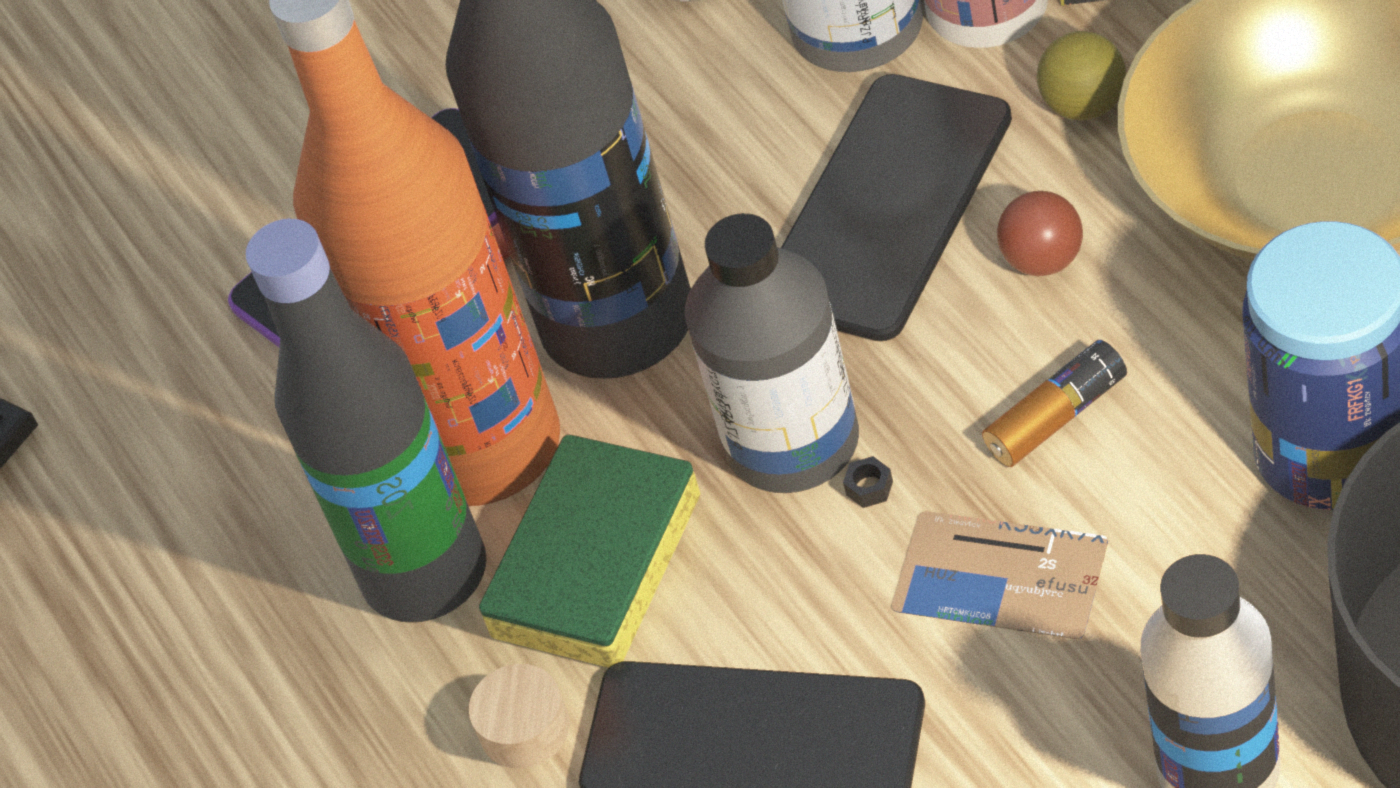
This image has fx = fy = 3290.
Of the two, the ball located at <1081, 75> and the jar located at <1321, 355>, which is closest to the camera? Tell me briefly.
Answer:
the jar
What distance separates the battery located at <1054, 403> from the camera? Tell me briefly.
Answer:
Roughly 1.5 meters.
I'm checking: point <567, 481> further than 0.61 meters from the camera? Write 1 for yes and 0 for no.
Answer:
1
